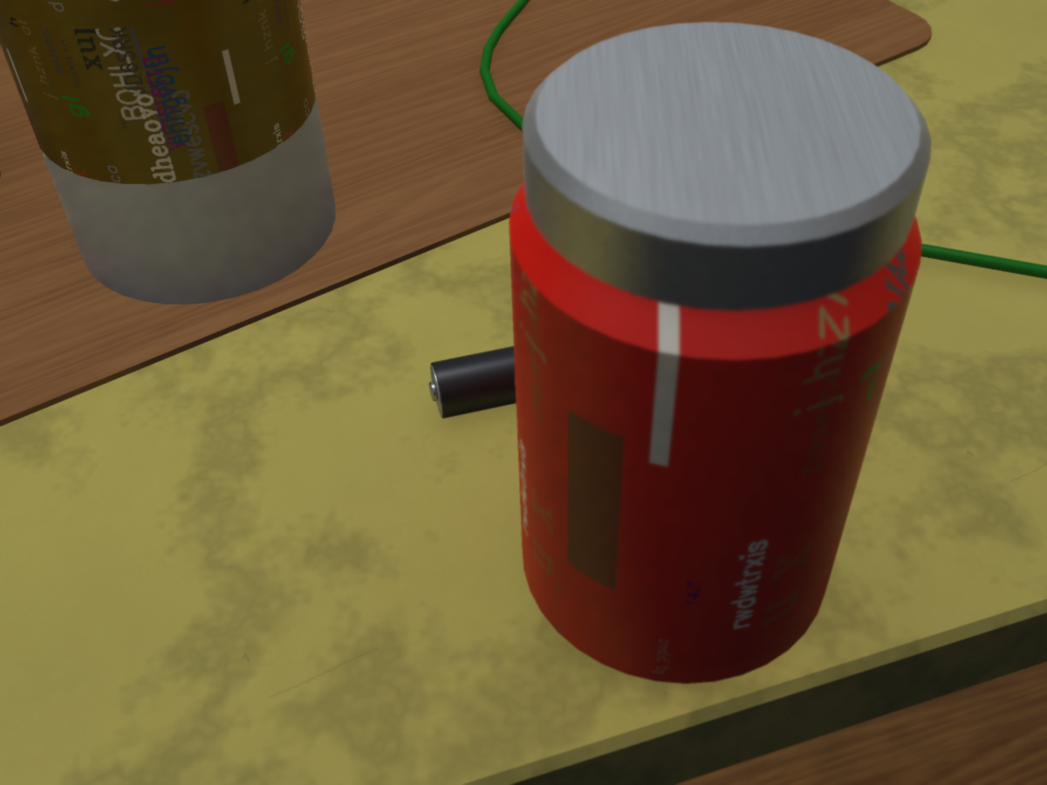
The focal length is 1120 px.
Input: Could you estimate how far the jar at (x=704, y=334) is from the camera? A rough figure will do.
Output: Roughly 16 cm
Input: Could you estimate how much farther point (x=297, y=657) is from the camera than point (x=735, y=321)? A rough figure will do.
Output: Roughly 8 cm
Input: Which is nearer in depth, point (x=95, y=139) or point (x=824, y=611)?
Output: Point (x=824, y=611)
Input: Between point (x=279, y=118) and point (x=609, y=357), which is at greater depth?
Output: Point (x=279, y=118)
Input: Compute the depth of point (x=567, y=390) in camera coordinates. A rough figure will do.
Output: Roughly 18 cm
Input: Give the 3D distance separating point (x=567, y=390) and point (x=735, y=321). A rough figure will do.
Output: Roughly 3 cm
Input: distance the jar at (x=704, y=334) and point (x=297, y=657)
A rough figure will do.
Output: Roughly 12 cm
